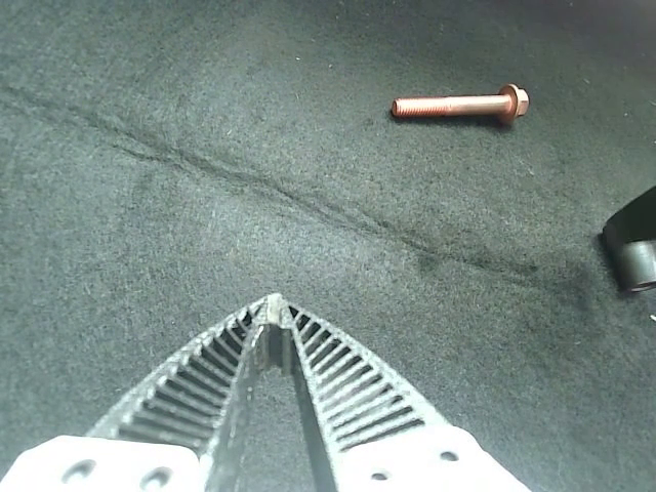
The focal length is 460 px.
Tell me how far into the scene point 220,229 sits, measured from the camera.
about 18.5 cm
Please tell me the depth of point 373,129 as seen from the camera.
about 22.5 cm
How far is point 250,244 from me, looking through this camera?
about 18.6 cm
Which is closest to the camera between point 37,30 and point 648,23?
point 37,30
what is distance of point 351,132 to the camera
about 22.1 cm
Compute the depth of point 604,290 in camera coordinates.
about 22.1 cm
